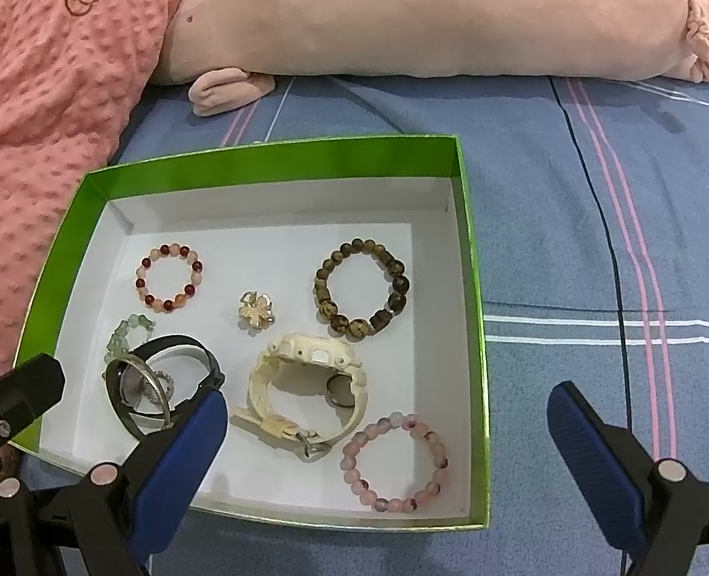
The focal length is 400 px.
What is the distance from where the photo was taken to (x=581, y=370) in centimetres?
21.8

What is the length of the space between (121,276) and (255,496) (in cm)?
20.4

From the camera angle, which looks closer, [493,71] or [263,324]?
[263,324]

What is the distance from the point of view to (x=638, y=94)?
1.086ft

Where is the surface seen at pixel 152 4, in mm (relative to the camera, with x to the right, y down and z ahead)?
(-224, -296, 308)

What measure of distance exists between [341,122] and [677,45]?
1.165 ft

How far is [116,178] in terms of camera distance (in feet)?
0.849

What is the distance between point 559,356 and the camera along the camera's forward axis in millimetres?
225

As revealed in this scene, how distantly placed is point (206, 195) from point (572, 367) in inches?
10.83

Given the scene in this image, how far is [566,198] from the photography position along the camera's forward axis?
277 mm

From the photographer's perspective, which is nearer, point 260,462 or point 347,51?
point 260,462

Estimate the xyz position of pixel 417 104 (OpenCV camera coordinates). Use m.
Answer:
(0.056, -0.170, 0.341)

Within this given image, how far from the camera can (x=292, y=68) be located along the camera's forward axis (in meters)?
0.352

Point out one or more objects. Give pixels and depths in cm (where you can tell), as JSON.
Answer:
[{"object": "pale pink bead bracelet", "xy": [396, 460]}, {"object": "gold flower brooch", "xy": [255, 309], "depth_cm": 24.9}, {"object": "brown bead bracelet", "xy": [361, 289]}, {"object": "green box", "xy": [468, 268], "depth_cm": 19.3}, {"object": "red-and-pink bead bracelet", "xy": [171, 277]}, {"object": "pink dotted blanket", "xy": [4, 126]}]

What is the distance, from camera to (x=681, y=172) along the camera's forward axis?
27.5 cm

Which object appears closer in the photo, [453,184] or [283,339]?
[283,339]

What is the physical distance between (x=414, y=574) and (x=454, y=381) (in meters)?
0.117

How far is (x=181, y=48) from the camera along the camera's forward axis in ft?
1.144
